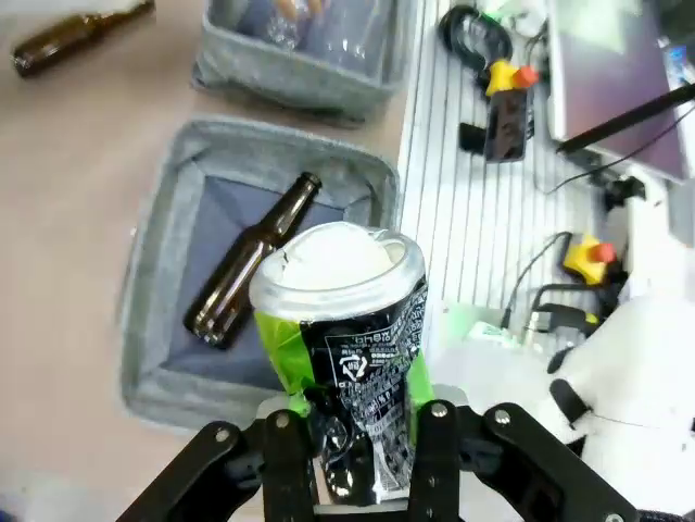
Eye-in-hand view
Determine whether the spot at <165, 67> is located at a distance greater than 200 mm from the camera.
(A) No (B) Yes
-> B
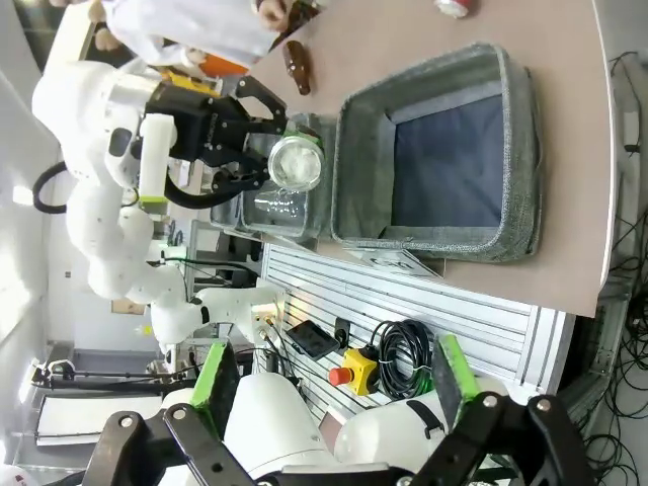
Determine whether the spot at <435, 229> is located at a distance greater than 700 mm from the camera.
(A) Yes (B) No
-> B
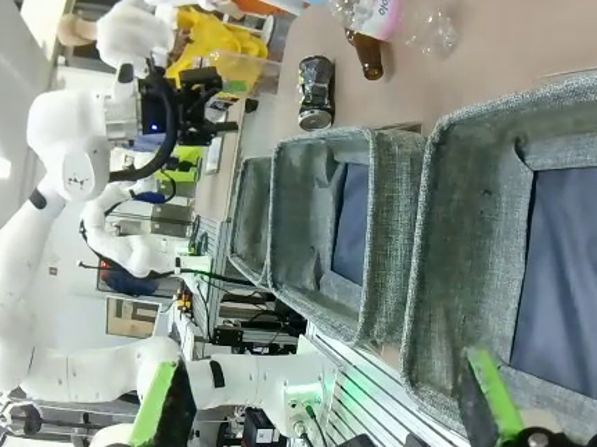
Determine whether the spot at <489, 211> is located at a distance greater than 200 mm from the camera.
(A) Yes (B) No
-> A
